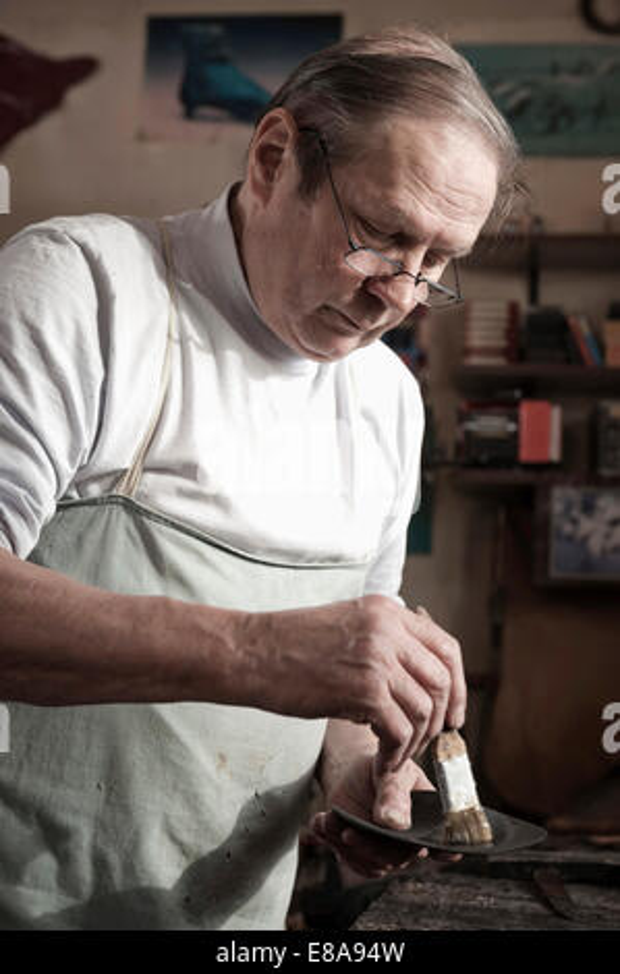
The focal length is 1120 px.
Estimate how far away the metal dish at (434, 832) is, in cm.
118.2
